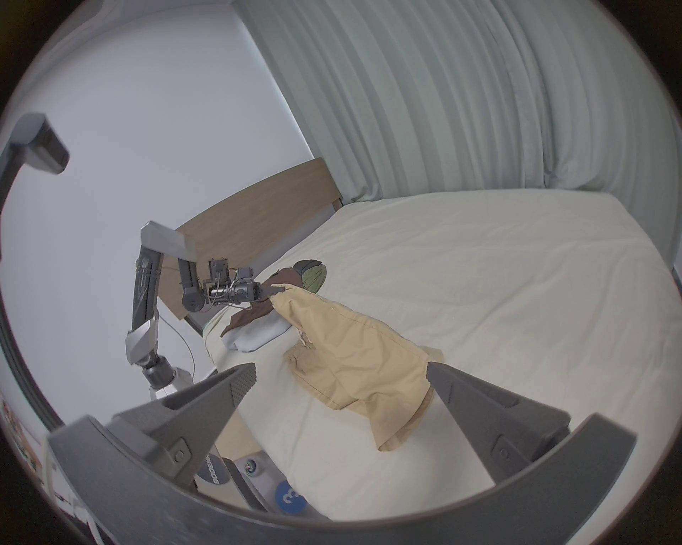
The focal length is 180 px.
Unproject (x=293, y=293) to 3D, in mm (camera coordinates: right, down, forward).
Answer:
(-122, 54, 474)

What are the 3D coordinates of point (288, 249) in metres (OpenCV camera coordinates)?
(-0.367, -0.166, 1.285)

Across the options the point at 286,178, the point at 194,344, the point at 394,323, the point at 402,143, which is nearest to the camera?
the point at 394,323

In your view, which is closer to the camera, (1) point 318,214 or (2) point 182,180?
(2) point 182,180

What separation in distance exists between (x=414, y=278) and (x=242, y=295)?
492mm

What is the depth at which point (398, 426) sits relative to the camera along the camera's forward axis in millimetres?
226

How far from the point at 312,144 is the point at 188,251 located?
1401 millimetres

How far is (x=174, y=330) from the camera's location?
2.631ft

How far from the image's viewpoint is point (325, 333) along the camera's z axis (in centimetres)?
38.6

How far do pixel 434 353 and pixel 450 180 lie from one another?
1.127 metres

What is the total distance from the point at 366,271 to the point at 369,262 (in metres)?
0.059

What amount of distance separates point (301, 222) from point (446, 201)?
98.3cm

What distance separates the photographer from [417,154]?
101.8 centimetres

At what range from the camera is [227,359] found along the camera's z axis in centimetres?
57.5

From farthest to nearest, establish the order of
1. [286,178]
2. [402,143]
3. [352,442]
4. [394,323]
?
[286,178]
[402,143]
[394,323]
[352,442]

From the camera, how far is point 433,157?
3.159 ft

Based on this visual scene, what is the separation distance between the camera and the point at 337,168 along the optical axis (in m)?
1.363

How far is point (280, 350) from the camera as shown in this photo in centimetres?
52.4

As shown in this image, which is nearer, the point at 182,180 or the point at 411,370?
the point at 411,370

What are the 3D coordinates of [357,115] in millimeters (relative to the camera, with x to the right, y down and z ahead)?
(116, -1070, 1010)

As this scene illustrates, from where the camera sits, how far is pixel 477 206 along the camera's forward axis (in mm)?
739

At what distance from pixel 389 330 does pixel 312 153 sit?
158.8cm

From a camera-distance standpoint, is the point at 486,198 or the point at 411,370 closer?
the point at 411,370
